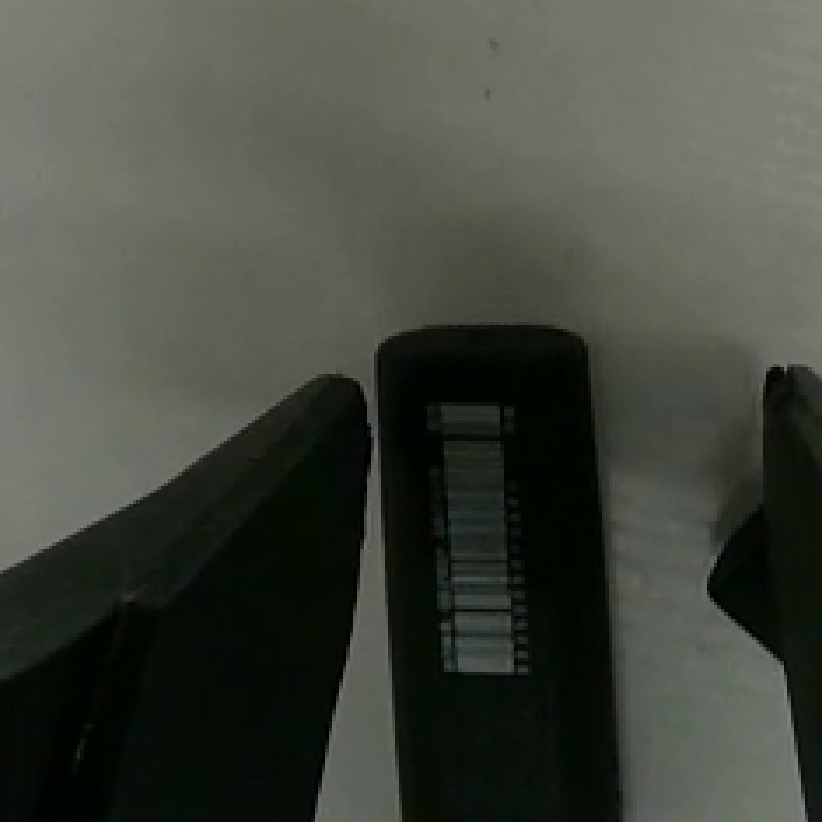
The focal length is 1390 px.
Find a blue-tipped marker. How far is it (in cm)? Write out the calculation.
Pixel: (494, 718)
Edge pixels: (392, 698), (612, 684)
Apparent span = √((612 − 392)² + (698 − 684)²) = 220 px
Real span ≈ 2.5 cm
Depth = focal length × real span ÷ apparent span = 1390 × 2.5 ÷ 220 = 15.8 cm
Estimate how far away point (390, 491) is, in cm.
15.4
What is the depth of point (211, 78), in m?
0.15
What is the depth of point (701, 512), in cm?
16.4
